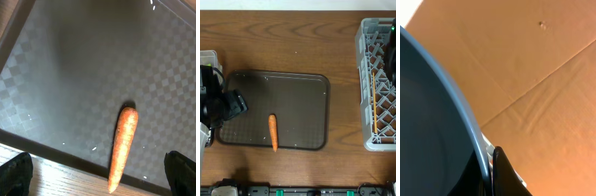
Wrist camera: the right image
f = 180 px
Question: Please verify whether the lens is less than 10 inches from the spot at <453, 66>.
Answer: no

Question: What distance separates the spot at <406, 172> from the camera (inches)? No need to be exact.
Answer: 6 inches

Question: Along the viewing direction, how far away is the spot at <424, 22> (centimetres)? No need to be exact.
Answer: 53 centimetres

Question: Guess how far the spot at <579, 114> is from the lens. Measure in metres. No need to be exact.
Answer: 0.49 metres

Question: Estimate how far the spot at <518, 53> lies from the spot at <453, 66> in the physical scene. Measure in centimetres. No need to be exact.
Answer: 21 centimetres

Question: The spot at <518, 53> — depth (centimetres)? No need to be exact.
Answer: 48 centimetres

